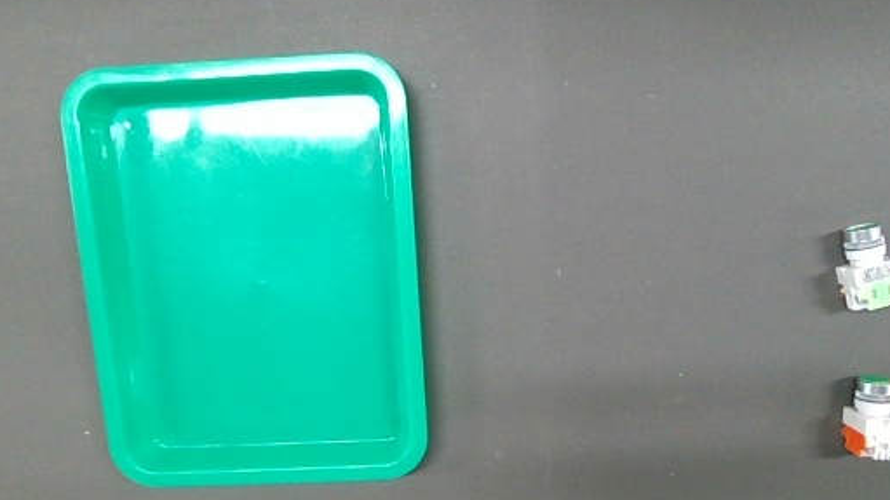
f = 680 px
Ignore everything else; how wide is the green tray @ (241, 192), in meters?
0.262 meters
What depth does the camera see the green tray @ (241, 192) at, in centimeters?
54.1 centimeters
